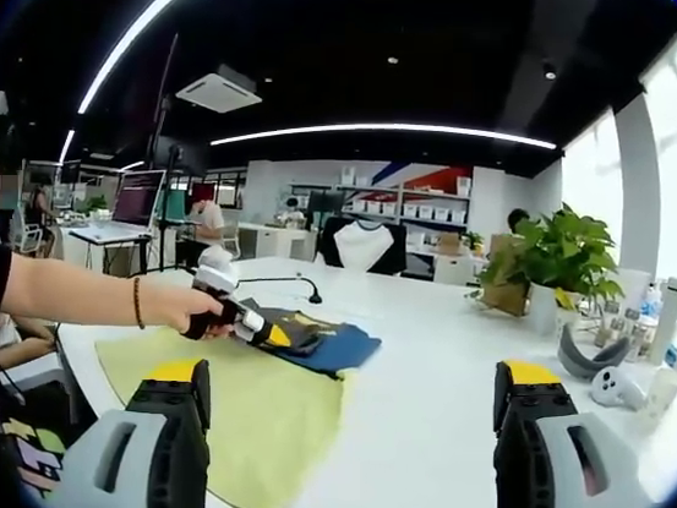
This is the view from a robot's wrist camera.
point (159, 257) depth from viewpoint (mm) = 1773
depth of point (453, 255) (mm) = 2840
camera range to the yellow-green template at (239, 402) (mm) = 258
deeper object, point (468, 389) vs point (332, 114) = point (332, 114)
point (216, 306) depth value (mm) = 337
